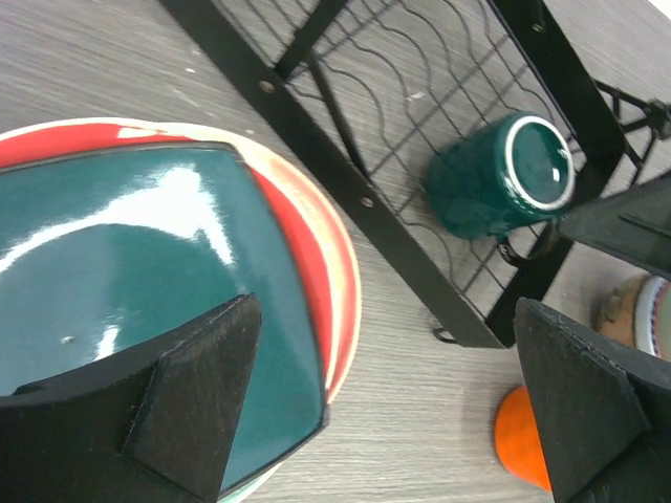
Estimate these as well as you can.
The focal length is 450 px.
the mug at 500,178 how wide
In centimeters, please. 8 centimeters
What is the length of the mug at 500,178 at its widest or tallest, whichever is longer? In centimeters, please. 12 centimeters
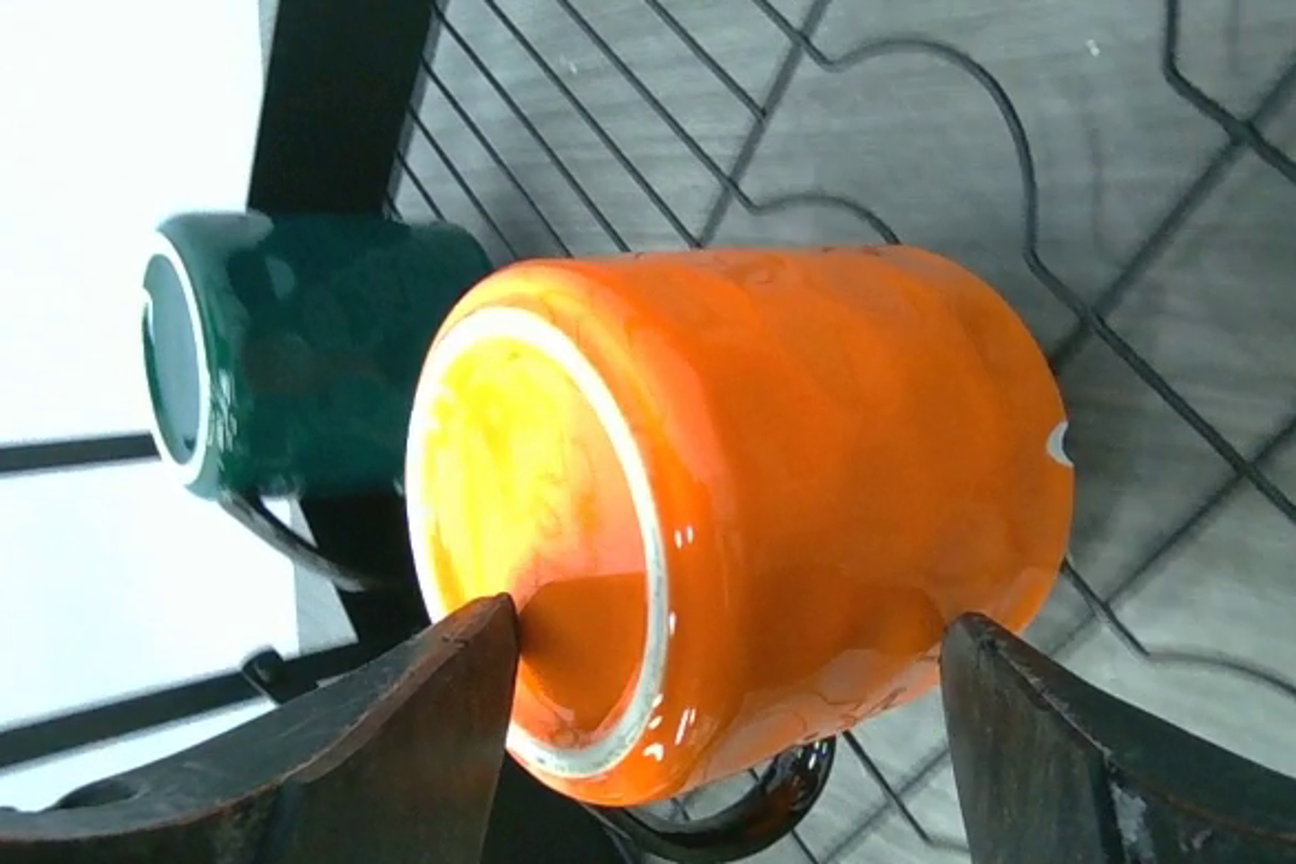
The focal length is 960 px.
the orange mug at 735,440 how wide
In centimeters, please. 11 centimeters
